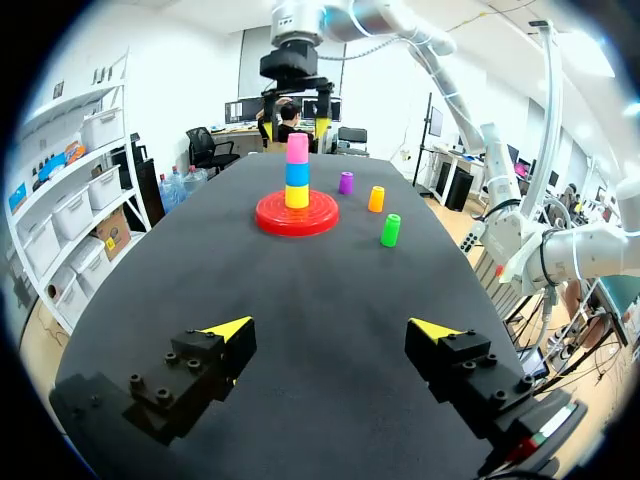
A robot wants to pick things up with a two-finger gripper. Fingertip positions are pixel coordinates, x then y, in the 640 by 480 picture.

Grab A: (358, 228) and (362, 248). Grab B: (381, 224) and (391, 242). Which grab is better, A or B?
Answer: B

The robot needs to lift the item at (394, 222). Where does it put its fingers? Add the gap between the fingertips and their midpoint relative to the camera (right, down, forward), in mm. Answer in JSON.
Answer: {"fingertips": [[383, 224], [398, 242]], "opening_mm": 61, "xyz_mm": [107, -20, 360]}

